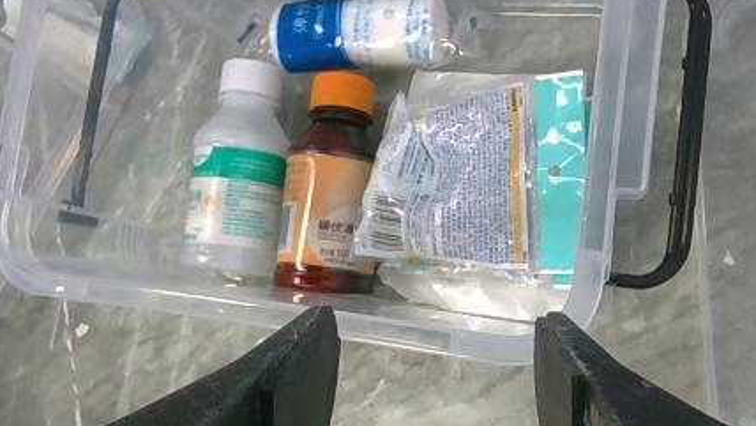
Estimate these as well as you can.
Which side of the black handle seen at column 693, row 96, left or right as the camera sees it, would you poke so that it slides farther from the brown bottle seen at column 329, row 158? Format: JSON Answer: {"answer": "left"}
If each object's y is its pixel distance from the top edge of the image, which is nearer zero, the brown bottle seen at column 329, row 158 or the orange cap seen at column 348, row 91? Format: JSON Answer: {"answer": "the orange cap"}
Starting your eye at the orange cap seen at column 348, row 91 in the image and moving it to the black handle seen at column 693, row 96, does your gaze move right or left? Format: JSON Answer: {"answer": "right"}
